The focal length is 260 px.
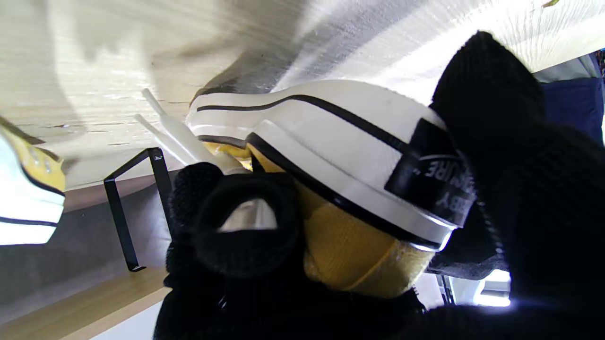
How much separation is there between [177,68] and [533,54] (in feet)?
1.73

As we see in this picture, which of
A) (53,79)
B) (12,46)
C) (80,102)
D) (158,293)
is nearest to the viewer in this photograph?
(12,46)

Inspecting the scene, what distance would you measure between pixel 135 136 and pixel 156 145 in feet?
0.18

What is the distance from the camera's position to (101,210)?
0.45 meters

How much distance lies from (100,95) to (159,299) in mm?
237

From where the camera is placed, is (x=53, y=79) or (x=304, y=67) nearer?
(x=53, y=79)

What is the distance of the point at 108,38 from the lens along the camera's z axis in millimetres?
100

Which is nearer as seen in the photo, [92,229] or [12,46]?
[12,46]

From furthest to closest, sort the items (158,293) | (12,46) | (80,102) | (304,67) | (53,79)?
(158,293)
(304,67)
(80,102)
(53,79)
(12,46)

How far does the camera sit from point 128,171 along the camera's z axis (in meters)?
0.38

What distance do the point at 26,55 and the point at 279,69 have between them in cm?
12.4

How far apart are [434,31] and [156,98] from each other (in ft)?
0.67

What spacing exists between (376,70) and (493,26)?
0.337ft

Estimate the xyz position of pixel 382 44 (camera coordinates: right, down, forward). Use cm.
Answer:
(5.5, -9.2, 19.1)

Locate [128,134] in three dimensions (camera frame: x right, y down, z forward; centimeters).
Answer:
(-15.5, -2.8, 22.0)

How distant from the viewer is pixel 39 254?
38.6 centimetres

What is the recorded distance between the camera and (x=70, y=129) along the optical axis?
174 mm

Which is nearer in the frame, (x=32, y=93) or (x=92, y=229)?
(x=32, y=93)

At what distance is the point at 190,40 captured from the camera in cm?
11.8

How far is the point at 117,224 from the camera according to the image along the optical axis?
42.9cm

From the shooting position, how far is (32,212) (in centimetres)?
13.7

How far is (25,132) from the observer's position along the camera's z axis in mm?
158

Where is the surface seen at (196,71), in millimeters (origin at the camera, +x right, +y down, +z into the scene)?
(-65, -56, 149)
